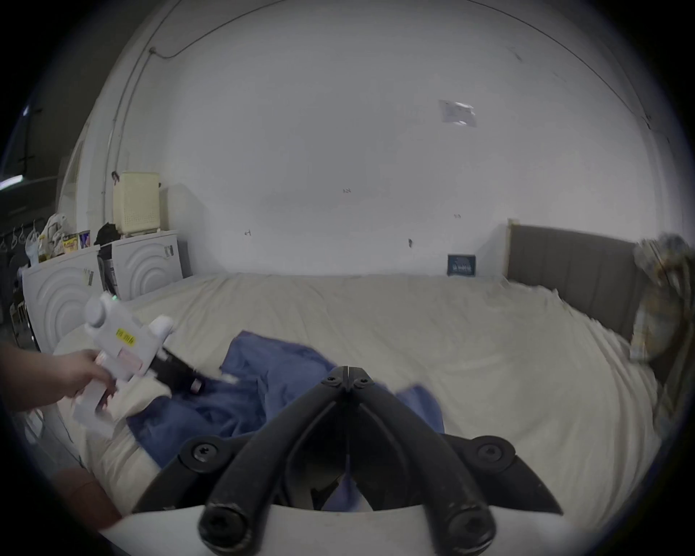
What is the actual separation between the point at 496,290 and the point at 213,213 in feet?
5.535

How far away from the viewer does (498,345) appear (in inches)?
15.18

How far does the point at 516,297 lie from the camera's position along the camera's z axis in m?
0.611

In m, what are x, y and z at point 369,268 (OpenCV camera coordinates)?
(0.120, -0.056, 1.130)

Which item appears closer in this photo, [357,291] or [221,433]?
[221,433]

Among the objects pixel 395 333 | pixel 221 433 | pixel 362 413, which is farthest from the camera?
pixel 395 333

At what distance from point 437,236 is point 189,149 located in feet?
6.177

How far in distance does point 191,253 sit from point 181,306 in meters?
0.904

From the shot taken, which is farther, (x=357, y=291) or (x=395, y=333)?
(x=357, y=291)

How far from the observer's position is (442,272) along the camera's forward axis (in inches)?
42.44

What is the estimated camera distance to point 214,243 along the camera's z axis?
124.0 centimetres

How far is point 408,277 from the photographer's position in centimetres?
101.0

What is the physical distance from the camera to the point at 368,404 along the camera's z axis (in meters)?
0.074

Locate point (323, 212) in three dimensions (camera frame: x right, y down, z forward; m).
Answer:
(-0.131, -0.362, 1.091)

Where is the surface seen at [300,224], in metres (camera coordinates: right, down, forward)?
(-0.262, -0.302, 1.125)

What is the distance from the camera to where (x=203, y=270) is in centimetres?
131.0

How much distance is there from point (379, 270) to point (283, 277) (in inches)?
20.43

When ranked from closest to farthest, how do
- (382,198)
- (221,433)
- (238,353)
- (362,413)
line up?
1. (362,413)
2. (221,433)
3. (238,353)
4. (382,198)

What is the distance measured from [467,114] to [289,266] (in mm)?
1426

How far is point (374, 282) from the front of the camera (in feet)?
3.034

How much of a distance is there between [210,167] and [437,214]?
151.1 cm

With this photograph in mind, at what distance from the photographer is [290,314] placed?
0.606m

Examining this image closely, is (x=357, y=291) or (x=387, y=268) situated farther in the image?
(x=387, y=268)
